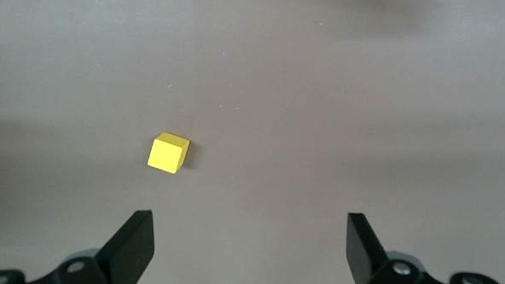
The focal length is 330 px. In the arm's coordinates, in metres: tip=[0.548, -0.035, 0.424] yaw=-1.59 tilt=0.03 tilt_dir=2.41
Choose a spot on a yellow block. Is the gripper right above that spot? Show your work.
Yellow block: at (169, 148)
Going straight down, the gripper lands at: (272, 100)
Offset right in the picture: about -0.172 m
Offset up in the picture: about -0.074 m
Picture right, in the arm's axes = (cos(yaw), sin(yaw)) = (cos(-1.59), sin(-1.59)) = (-0.019, -1.000)
Picture up, in the arm's axes = (-sin(yaw), cos(yaw)) = (1.000, -0.019)
Move = offset right * picture right + offset up * picture up = -0.172 * (-0.019, -1.000) + (-0.074) * (1.000, -0.019) = (-0.071, 0.173) m
Goal = tip + move = (0.548, -0.035) + (-0.071, 0.173) = (0.477, 0.138) m
Distance to move = sqrt((-0.071)^2 + 0.173^2) = 0.187 m
Lined up (within 0.02 m)? 0.187 >= 0.02, so no
